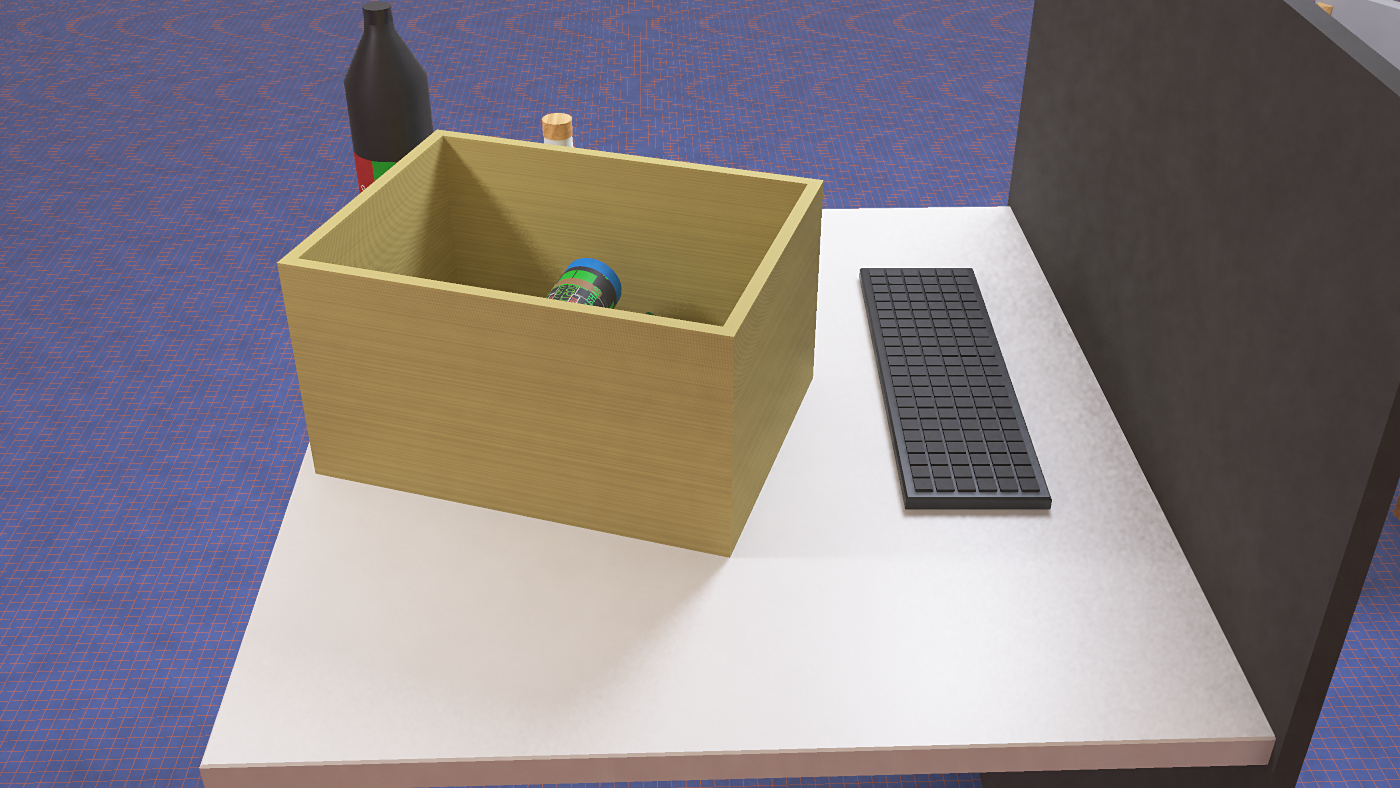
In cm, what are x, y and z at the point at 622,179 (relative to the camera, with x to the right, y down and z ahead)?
(-7.6, -20.9, 138.3)

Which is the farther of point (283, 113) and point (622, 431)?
point (283, 113)

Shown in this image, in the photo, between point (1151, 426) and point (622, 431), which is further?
point (1151, 426)

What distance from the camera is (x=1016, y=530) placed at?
1244 millimetres

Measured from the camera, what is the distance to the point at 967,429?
134.6cm

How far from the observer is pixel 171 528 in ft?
8.15

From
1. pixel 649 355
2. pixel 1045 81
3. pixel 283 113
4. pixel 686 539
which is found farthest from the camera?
pixel 283 113

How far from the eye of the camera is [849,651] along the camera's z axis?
111.7 centimetres

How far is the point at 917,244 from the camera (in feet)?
5.58

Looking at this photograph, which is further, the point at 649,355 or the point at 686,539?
the point at 686,539

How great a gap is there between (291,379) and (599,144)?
1320 millimetres

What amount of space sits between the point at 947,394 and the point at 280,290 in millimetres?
2175

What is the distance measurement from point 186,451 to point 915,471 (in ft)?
5.95

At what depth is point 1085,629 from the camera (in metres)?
1.14

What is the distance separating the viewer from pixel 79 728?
2091 millimetres

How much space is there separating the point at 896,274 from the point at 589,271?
41.6 cm

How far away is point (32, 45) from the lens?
4547 mm

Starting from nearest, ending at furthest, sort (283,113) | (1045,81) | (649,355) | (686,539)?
(649,355) → (686,539) → (1045,81) → (283,113)

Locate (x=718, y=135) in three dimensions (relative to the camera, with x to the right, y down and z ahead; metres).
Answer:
(0.051, -0.719, 3.946)

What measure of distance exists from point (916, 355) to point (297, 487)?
62.4 centimetres

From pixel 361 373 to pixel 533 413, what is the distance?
16.1cm

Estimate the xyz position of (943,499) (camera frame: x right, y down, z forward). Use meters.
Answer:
(0.216, 0.094, 1.261)

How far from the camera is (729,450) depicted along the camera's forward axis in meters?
1.15
